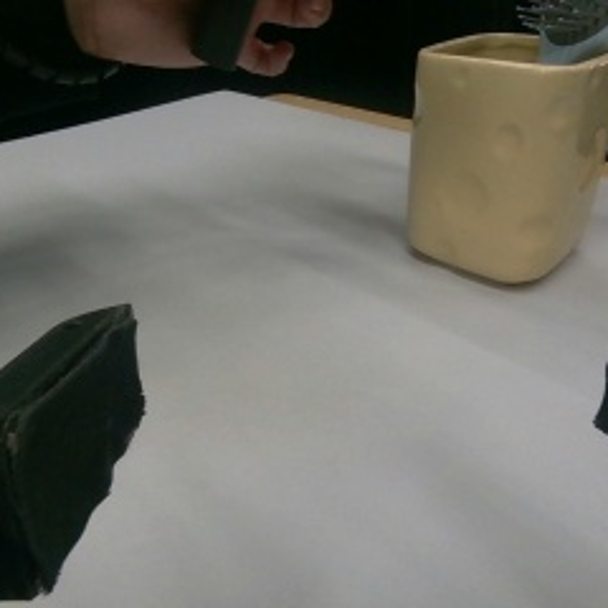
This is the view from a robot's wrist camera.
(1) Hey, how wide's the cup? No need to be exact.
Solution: Just about 4 in.
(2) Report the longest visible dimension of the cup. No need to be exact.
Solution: Approximately 5 in.
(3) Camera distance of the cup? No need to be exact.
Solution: 10 in.
